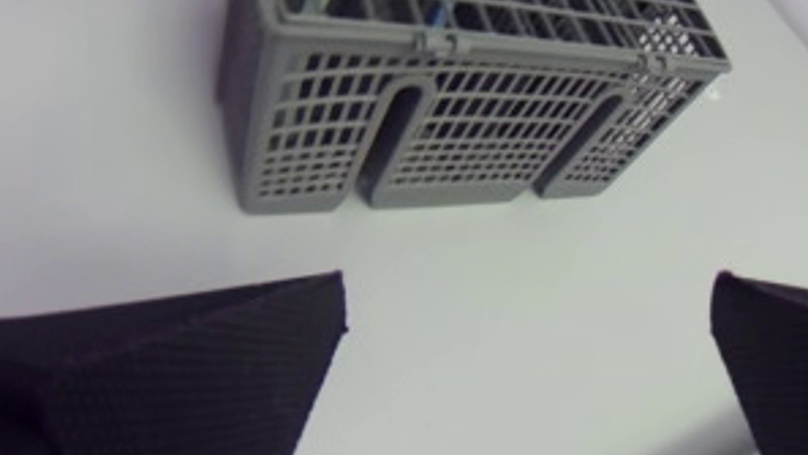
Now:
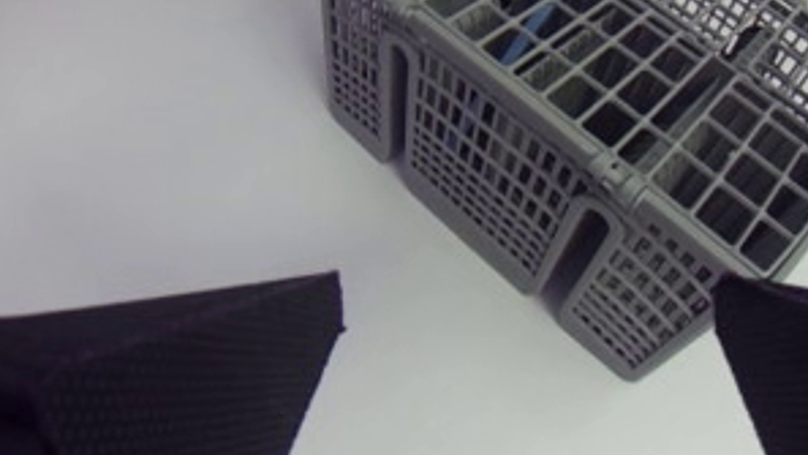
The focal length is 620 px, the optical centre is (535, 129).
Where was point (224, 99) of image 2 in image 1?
out of view
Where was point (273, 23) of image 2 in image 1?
out of view
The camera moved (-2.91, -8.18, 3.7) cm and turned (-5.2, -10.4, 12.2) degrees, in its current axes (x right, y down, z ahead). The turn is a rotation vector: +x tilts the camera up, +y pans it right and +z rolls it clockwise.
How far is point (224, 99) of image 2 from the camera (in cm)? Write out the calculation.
In image 1: out of view, so can't triangulate
Depth by eye ≈ 31.4 cm
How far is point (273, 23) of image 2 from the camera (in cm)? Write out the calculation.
In image 1: out of view, so can't triangulate
Depth by eye ≈ 35.5 cm
